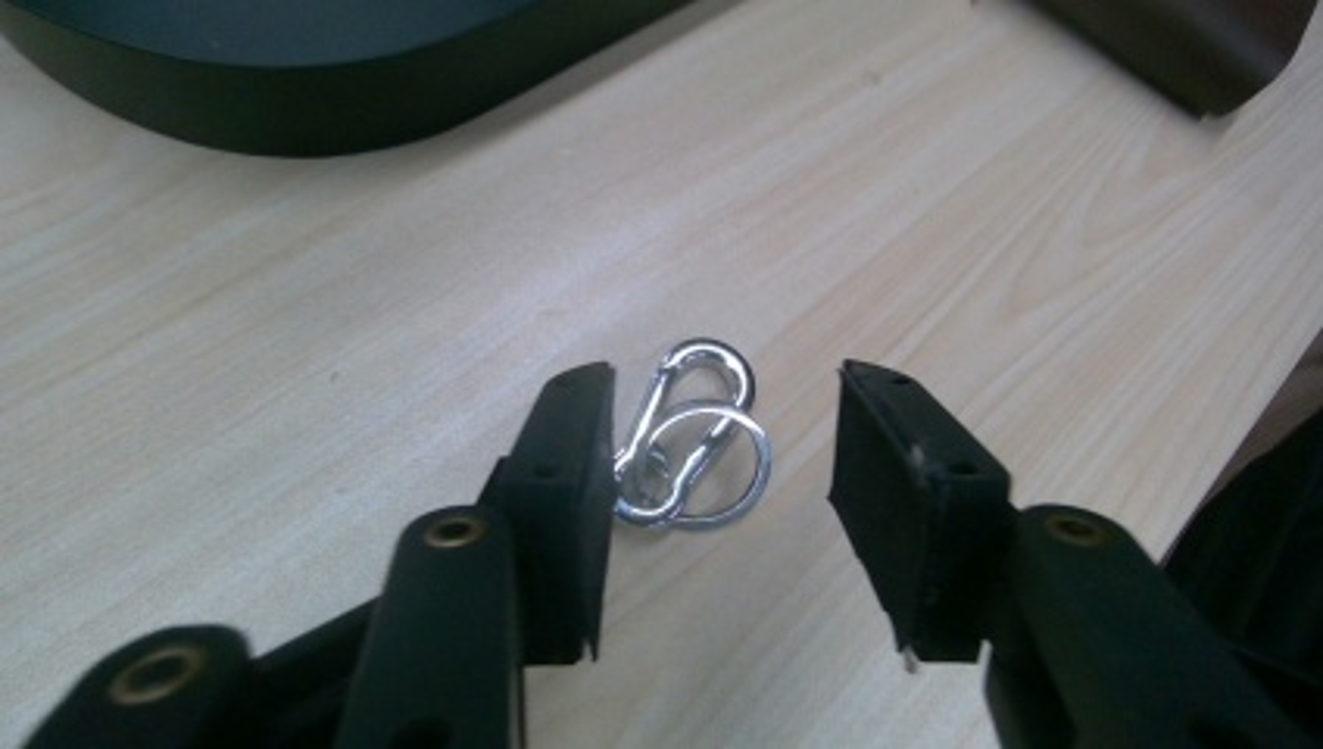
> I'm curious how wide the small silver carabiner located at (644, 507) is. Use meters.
About 0.032 m, judging by the image.
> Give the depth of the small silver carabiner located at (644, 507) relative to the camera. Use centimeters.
It's 14.8 cm away.
